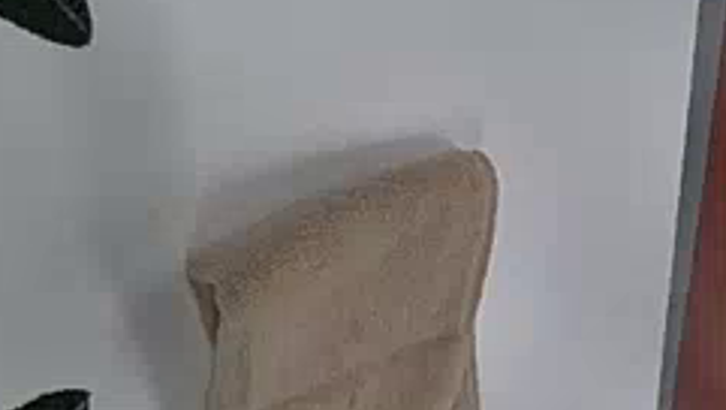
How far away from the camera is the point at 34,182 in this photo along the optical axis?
25.8 centimetres

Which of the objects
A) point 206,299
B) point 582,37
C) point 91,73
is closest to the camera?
point 91,73

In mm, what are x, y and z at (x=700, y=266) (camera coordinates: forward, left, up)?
(2360, -1216, -223)

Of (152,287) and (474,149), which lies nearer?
(152,287)

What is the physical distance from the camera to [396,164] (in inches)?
14.18

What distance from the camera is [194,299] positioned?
310mm

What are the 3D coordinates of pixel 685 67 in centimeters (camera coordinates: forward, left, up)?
(48.7, -23.8, 10.2)

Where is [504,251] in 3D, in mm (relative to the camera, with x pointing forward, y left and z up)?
(433, -93, -31)

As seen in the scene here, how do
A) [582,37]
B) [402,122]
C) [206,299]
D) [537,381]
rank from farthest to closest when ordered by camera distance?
1. [537,381]
2. [582,37]
3. [402,122]
4. [206,299]

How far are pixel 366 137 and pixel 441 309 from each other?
10.9cm

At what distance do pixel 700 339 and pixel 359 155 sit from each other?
2609mm

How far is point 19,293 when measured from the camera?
0.266 meters

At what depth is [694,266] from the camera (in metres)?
2.332

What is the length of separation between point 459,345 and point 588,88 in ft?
0.621

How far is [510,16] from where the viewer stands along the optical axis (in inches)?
14.83

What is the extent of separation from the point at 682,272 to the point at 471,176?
223.7 centimetres

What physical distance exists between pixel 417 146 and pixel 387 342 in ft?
0.361

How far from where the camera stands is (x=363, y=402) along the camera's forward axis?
0.374 metres

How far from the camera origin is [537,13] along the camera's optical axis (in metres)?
0.388

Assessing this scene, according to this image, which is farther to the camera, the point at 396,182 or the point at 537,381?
the point at 537,381

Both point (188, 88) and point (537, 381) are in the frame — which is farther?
point (537, 381)

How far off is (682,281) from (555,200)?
2.138 meters

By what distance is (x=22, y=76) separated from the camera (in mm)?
245
